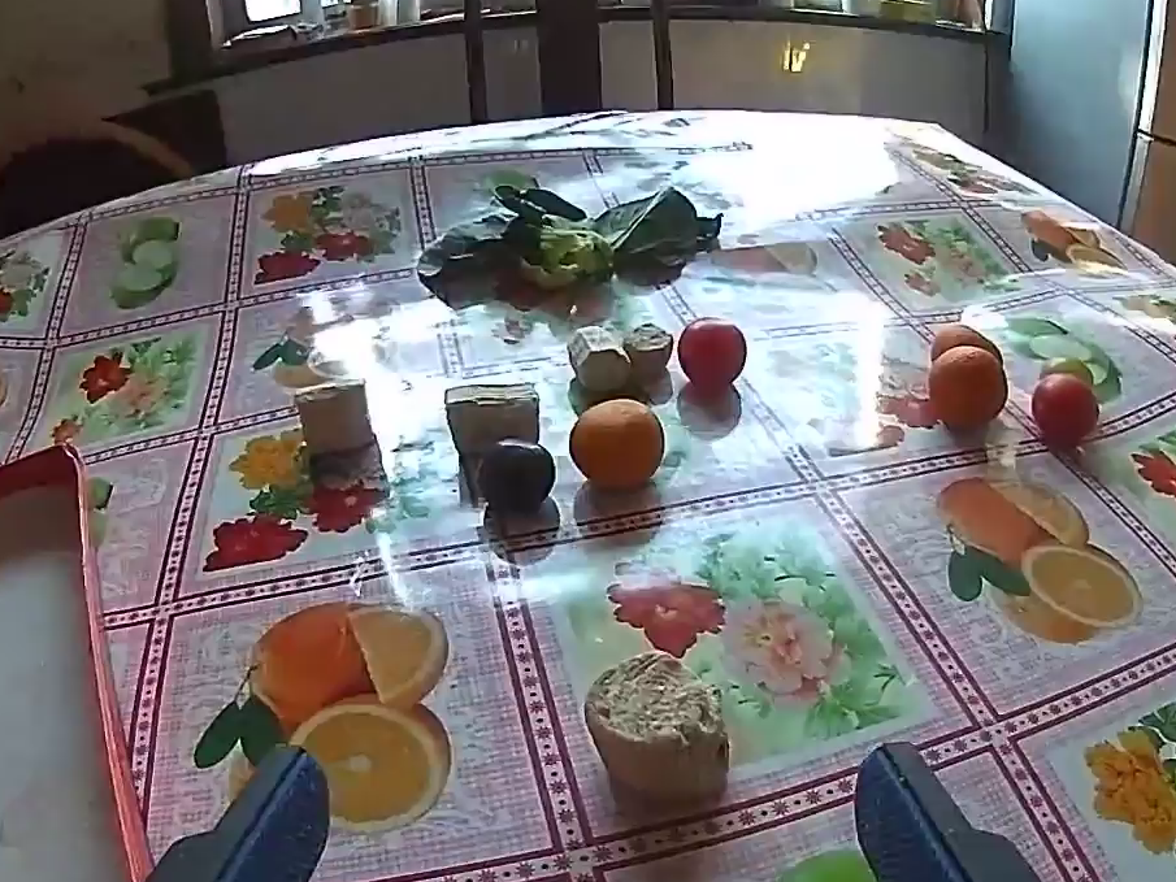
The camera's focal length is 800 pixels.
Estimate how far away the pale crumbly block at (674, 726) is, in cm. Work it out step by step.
Physical size ≈ 3.2 cm
Opposite edges: (600, 758), (722, 707)
Apparent size = sqrt((722 - 600)^2 + (758 - 707)^2) = 132 px
Depth = focal length * physical size / apparent size = 800 * 3.2 / 132 = 19.4 cm
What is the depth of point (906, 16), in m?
1.44
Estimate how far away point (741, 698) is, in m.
0.22
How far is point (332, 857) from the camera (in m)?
0.19
